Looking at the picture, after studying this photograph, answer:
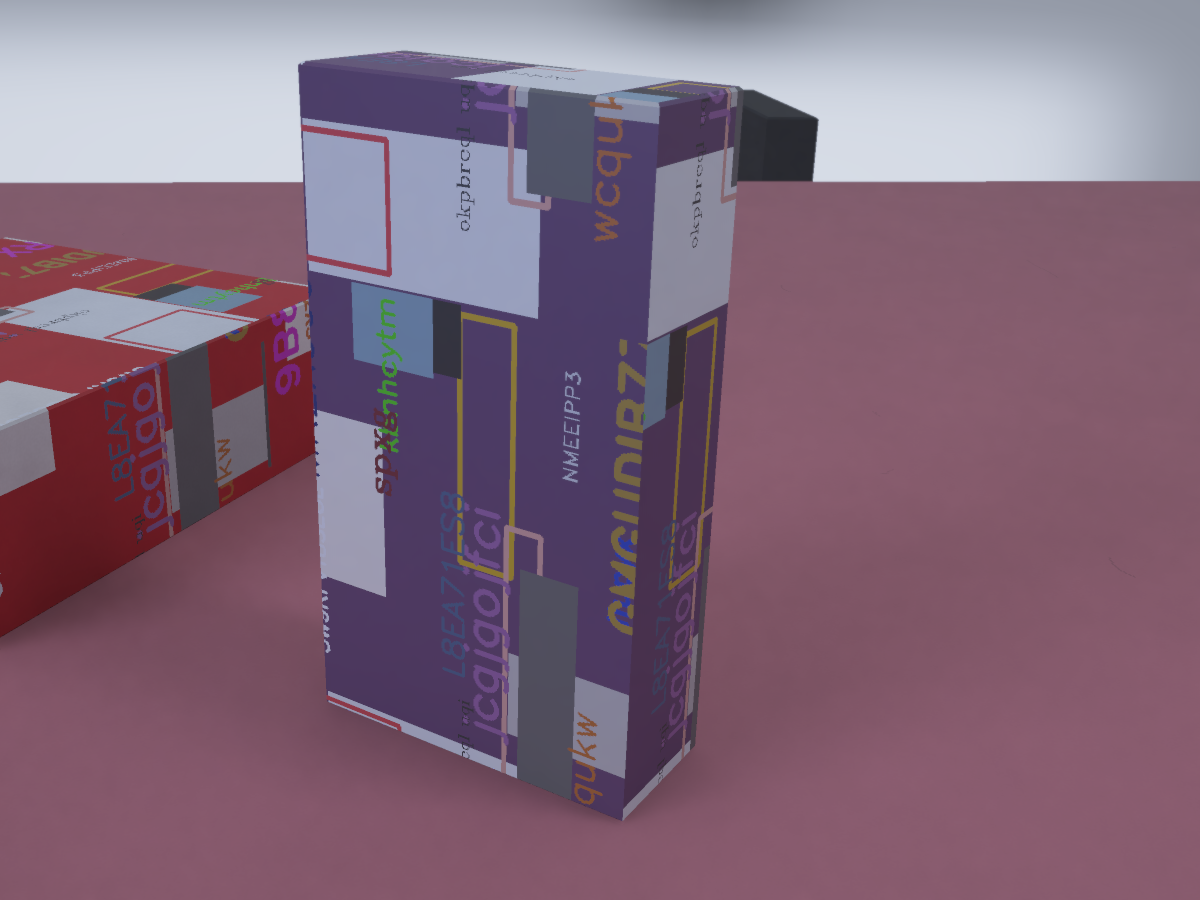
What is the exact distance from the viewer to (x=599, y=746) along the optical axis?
12.61 inches

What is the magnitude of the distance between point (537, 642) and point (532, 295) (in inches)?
3.32

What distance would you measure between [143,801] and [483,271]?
0.153 metres

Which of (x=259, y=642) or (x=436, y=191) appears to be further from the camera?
(x=259, y=642)

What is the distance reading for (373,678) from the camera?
0.355 metres

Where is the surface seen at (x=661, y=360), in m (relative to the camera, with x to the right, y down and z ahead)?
(0.013, -0.019, 0.287)

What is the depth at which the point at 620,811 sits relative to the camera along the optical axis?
1.061 feet

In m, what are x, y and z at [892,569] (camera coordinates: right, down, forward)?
(0.099, 0.040, 0.456)

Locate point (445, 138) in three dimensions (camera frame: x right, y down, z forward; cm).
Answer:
(-3.3, -6.7, 29.0)

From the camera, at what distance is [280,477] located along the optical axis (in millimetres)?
508

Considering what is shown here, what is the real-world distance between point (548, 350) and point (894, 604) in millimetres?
189

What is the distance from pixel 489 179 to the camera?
28.7cm

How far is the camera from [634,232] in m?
0.273

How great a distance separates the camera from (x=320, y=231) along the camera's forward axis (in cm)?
31.6

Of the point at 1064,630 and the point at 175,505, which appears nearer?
the point at 1064,630

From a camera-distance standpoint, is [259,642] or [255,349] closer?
[259,642]

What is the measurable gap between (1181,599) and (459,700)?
0.815 ft

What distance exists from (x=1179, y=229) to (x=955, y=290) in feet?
0.948

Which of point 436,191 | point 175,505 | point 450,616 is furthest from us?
point 175,505

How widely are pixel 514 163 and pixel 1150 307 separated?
60.1 cm

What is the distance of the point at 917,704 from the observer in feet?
1.241

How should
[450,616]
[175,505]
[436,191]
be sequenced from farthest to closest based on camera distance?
[175,505] → [450,616] → [436,191]

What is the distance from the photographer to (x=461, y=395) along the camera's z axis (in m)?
0.309
